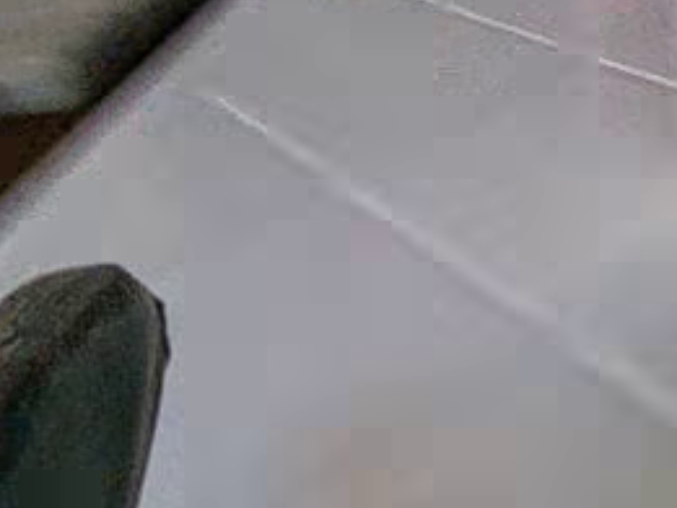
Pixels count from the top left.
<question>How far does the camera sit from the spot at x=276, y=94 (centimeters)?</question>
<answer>Approximately 37.5cm.</answer>
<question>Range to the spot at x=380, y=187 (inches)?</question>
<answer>Close to 11.6in.</answer>
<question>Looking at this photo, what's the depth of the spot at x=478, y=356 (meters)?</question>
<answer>About 0.220m.</answer>
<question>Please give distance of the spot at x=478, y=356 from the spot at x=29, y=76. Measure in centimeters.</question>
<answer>Somewhere around 28.5cm.</answer>
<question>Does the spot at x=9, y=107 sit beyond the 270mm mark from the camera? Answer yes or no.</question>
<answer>Yes.</answer>
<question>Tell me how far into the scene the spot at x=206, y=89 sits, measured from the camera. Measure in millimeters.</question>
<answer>I'd say 387mm.</answer>
